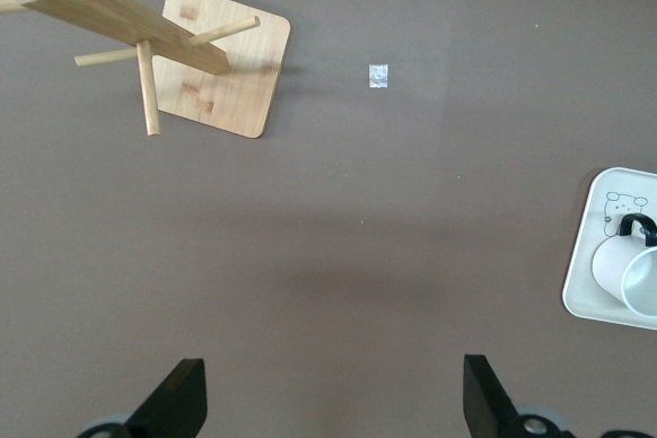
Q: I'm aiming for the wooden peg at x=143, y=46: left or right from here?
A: left
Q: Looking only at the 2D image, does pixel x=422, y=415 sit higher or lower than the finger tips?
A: lower
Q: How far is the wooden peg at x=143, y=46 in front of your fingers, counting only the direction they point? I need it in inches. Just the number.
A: 8.1
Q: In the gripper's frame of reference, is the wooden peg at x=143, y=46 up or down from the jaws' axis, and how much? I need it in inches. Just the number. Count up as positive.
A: 6.7
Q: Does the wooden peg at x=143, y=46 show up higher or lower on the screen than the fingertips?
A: higher
